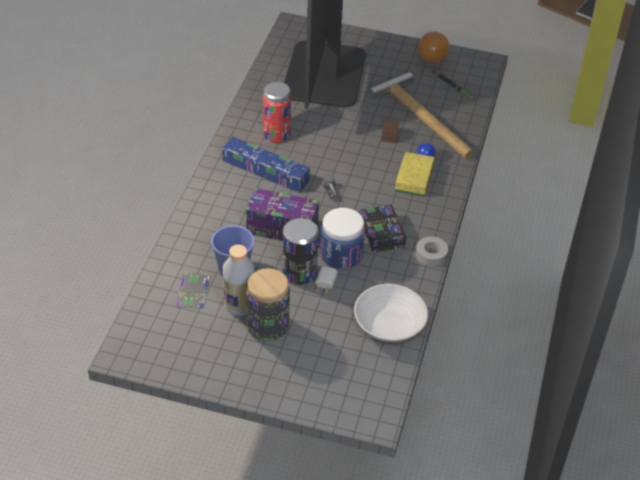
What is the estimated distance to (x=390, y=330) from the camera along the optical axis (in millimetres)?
2170

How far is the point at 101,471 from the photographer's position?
9.102 ft

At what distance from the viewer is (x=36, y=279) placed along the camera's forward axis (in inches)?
125.64

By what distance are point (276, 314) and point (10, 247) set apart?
1419 millimetres

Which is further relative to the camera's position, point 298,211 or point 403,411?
point 298,211

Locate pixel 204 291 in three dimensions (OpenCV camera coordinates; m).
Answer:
(-0.219, 0.098, 2.227)

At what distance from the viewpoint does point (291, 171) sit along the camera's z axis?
2413mm

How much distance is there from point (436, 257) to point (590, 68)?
1517 millimetres

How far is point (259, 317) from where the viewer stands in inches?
82.64

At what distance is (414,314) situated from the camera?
2.189 meters

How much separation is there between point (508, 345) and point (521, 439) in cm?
29.6

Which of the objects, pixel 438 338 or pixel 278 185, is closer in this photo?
pixel 278 185

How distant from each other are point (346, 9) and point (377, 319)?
7.081ft

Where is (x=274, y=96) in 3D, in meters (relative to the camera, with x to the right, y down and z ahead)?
(-0.095, -0.298, 2.442)

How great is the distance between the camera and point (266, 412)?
2037 millimetres

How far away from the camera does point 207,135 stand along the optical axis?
142.88 inches

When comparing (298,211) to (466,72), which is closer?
(298,211)
